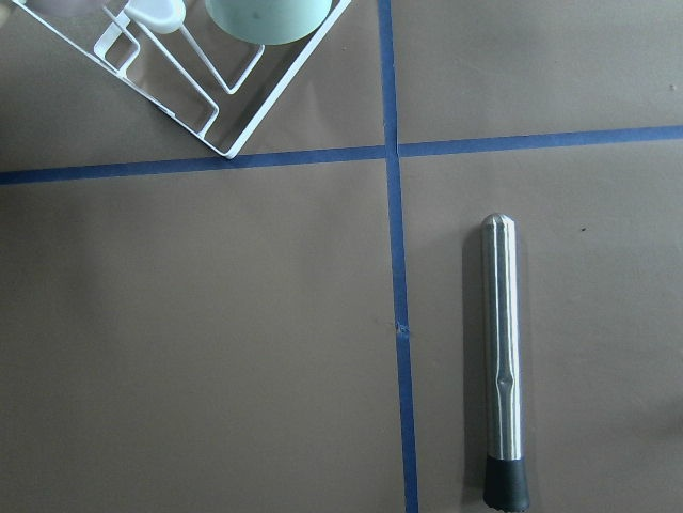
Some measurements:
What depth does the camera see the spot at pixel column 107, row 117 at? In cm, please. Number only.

38.1

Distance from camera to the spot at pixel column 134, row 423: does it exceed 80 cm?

No.

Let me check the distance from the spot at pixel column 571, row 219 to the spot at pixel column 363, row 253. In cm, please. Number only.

15.5

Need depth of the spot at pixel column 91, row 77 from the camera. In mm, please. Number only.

381

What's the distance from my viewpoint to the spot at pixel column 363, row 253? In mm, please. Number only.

372

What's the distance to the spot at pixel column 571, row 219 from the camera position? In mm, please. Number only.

364

